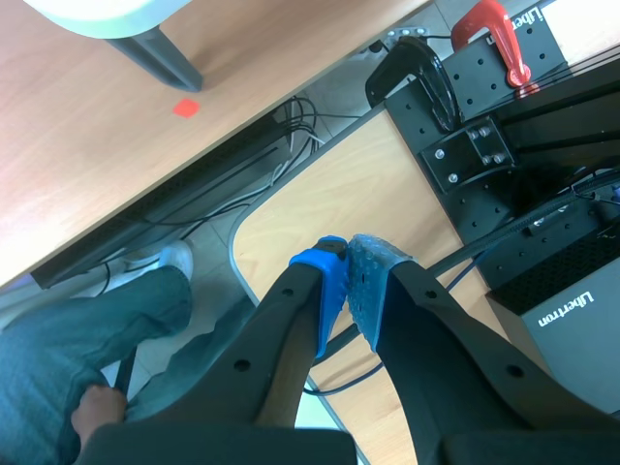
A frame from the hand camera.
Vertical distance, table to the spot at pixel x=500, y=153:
6 cm.
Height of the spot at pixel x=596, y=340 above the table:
7 cm.
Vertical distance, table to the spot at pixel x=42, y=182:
0 cm.
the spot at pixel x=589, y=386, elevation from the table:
7 cm.
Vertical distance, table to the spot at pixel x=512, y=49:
3 cm.
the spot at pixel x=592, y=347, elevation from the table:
7 cm.
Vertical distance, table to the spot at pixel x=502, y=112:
8 cm.
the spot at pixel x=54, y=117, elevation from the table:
0 cm.
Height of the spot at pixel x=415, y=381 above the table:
35 cm.
